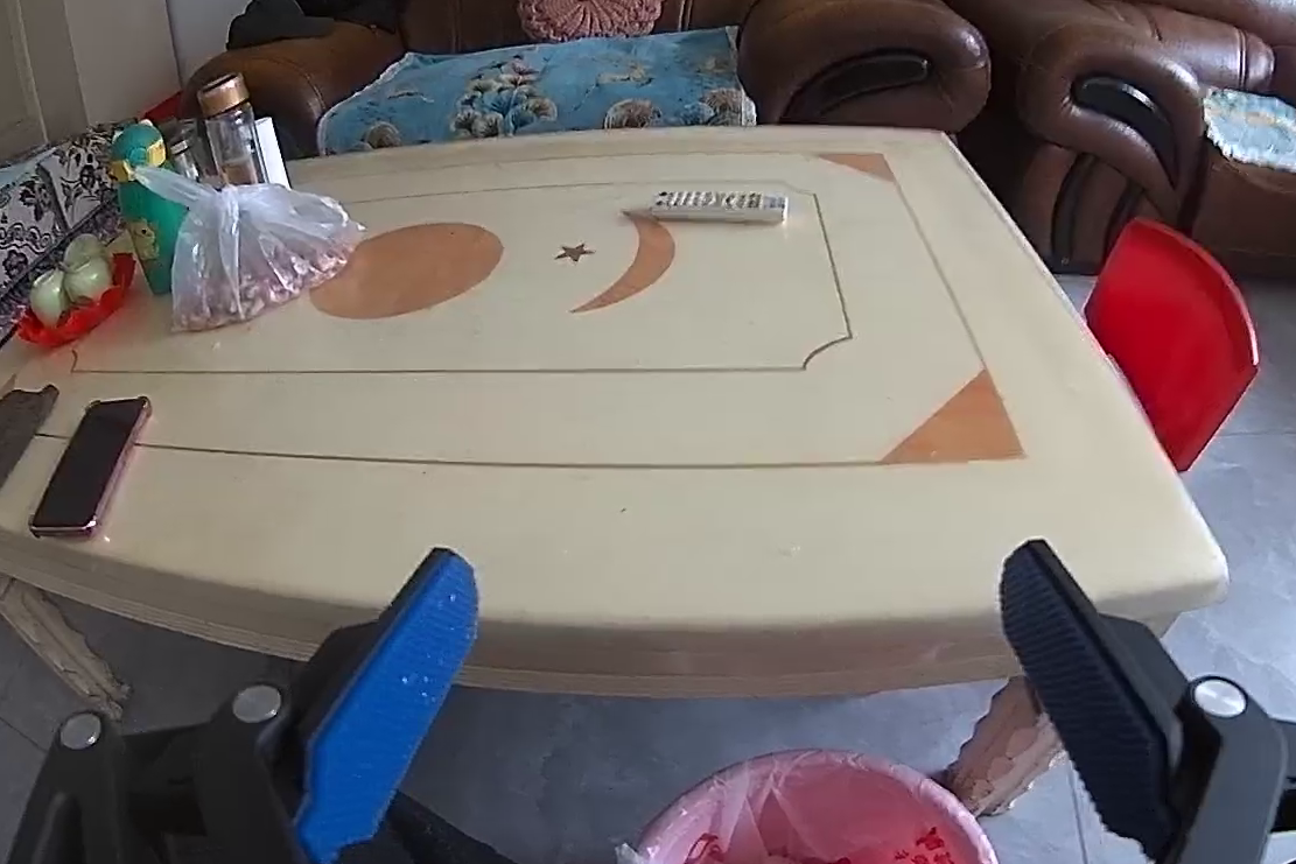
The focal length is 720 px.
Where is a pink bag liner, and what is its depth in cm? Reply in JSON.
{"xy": [920, 791], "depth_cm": 44.2}
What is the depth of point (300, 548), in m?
0.38
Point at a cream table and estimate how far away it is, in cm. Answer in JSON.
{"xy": [629, 547], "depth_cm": 39.3}
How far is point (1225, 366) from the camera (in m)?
0.56
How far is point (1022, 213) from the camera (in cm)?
147.7
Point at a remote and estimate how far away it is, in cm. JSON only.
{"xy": [722, 205], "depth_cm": 71.7}
